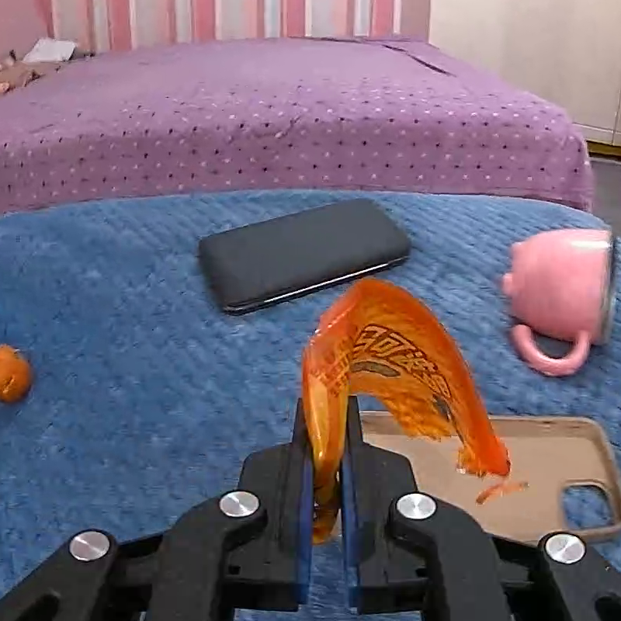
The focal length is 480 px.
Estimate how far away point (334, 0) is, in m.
2.449
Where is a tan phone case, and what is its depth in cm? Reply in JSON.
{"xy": [560, 461], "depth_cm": 22.3}
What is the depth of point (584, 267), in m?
0.265
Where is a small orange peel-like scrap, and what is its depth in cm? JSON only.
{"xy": [3, 374], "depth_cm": 23.9}
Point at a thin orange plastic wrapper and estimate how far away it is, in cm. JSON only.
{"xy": [397, 383], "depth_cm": 14.6}
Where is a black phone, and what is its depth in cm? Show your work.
Position in the image: (303, 255)
Edge pixels: (204, 280), (402, 228)
Apparent size = √((402 - 204)² + (280 - 228)²) = 205 px
Actual size ≈ 16.1 cm
Distance from the camera = focal length × actual size / apparent size = 480 × 16.1 / 205 = 37.7 cm
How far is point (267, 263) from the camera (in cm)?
34.5
